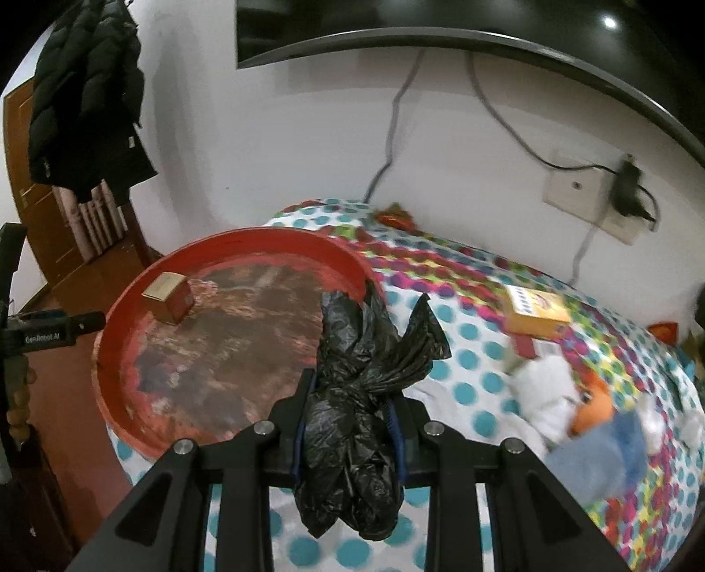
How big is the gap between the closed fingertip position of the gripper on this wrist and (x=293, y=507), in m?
0.115

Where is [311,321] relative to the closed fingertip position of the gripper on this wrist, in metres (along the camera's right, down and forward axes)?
(-0.039, -0.018, 0.155)

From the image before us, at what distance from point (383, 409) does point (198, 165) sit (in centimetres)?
90.9

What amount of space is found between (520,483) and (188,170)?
1.045 metres

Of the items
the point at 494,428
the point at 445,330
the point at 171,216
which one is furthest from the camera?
the point at 171,216

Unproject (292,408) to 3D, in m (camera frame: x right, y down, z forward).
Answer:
(-0.018, 0.035, 0.084)

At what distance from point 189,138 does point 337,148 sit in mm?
587

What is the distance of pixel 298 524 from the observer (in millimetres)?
138

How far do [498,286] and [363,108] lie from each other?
0.351m

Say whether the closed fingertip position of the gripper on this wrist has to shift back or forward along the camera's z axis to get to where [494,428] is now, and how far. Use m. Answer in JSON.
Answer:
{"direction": "forward", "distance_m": 0.059}

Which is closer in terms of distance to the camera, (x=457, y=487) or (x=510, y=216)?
(x=457, y=487)

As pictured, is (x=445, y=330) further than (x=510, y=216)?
No

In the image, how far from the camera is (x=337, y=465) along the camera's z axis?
0.069 metres

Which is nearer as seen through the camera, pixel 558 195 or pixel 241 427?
pixel 241 427

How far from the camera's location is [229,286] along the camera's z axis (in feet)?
1.080

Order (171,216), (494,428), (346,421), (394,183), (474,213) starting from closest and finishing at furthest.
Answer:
(346,421), (494,428), (474,213), (394,183), (171,216)

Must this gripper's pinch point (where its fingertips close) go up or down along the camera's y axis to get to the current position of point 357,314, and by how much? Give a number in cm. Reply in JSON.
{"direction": "up", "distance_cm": 3.2}

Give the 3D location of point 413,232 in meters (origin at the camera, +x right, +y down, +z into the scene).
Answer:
(0.110, -0.118, 0.433)

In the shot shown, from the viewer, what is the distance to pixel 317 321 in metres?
0.284

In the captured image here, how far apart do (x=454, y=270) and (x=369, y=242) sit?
0.433 ft

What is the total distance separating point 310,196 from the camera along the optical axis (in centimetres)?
53.8

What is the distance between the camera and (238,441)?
0.066m

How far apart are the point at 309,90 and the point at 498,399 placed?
55.3 centimetres

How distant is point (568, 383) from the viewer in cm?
16.2

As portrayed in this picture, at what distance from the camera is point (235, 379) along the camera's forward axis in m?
0.228

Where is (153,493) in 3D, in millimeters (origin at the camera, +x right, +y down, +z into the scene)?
(-50, 49, 43)

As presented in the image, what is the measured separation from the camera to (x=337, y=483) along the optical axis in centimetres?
6.6
